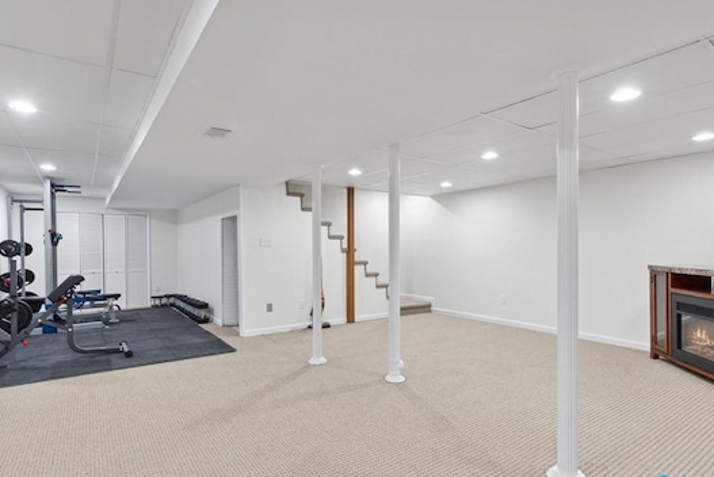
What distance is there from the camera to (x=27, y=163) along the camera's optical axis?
16.1 ft

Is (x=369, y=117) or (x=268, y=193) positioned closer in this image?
(x=369, y=117)

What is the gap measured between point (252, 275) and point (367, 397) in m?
2.98

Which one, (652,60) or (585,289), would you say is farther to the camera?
(585,289)

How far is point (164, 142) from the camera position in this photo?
132 inches

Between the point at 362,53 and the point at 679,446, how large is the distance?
10.1 feet

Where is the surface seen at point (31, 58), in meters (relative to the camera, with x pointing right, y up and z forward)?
(-1.96, 1.08, 2.29)

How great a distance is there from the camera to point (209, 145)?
348 cm

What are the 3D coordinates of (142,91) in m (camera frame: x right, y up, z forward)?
(-1.58, 1.08, 2.82)

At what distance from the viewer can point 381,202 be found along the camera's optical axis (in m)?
7.19

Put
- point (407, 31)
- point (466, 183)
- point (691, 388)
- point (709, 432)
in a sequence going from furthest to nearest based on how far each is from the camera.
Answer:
point (466, 183) → point (691, 388) → point (709, 432) → point (407, 31)

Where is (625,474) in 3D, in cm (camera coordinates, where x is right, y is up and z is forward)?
(150, -132, 214)

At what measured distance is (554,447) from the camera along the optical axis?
2.41 m

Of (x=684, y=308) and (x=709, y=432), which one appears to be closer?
(x=709, y=432)

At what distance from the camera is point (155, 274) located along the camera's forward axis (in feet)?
28.2

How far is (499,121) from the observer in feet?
10.6

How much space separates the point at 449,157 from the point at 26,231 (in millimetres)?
8250

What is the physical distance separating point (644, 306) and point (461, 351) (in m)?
2.31

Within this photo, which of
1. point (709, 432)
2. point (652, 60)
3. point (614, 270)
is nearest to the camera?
point (652, 60)

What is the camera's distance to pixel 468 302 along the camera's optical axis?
6802mm

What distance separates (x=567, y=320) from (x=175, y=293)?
28.5ft

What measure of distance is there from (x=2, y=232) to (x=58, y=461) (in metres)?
6.28

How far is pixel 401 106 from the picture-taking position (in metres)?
2.65
